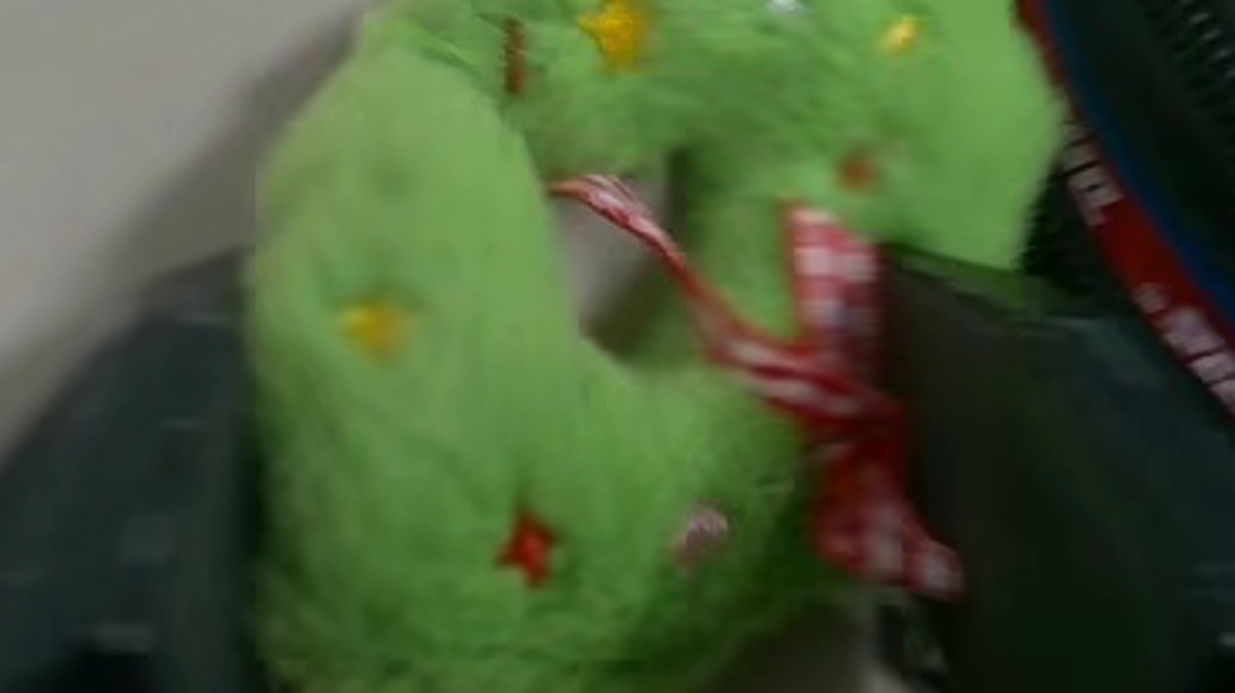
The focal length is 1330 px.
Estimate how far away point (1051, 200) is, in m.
0.112
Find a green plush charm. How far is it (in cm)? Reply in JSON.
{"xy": [533, 529], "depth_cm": 8.3}
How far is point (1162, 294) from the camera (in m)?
0.105
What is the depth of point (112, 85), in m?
0.118
